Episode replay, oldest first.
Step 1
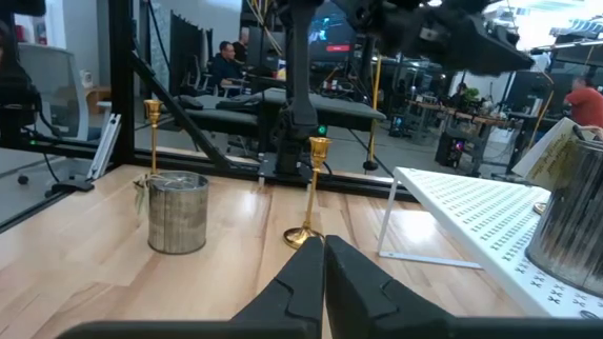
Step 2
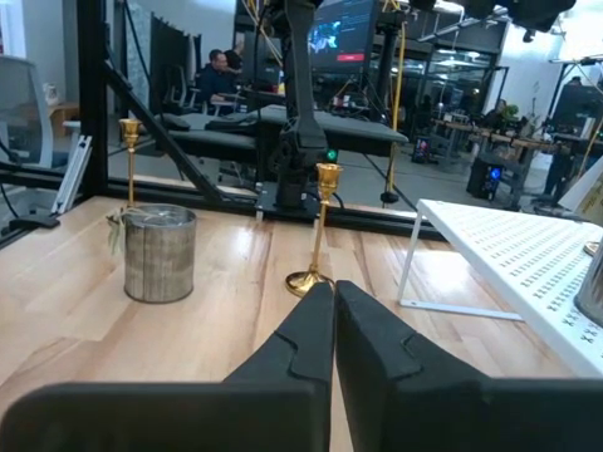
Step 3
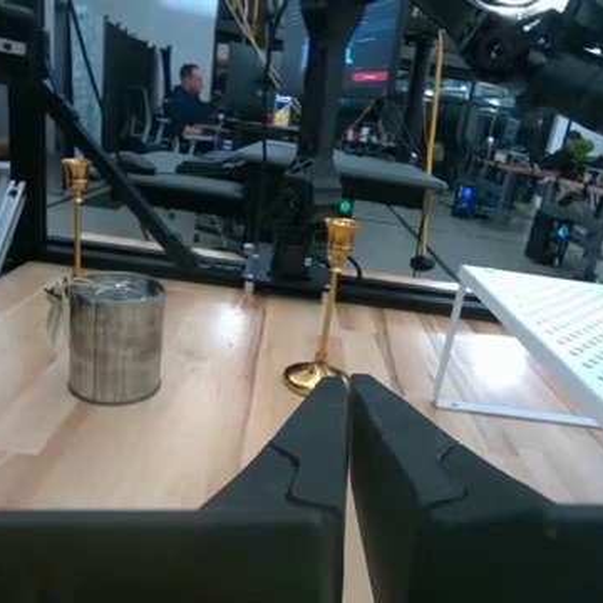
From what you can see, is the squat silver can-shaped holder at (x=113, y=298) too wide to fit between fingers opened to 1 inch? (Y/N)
Y
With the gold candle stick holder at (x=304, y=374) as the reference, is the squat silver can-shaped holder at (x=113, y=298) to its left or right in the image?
left
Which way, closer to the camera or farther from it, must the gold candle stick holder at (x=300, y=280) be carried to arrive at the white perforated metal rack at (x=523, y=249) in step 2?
closer
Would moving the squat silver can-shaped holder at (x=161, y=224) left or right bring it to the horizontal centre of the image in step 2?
right
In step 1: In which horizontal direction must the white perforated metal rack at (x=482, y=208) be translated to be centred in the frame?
left
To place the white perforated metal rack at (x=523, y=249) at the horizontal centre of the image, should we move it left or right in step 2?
left
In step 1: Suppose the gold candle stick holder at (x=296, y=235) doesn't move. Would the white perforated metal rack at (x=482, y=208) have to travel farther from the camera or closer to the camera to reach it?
farther
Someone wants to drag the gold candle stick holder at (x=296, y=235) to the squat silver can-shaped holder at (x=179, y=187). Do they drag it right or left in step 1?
left
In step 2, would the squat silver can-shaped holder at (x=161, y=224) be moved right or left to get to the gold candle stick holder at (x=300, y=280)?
right
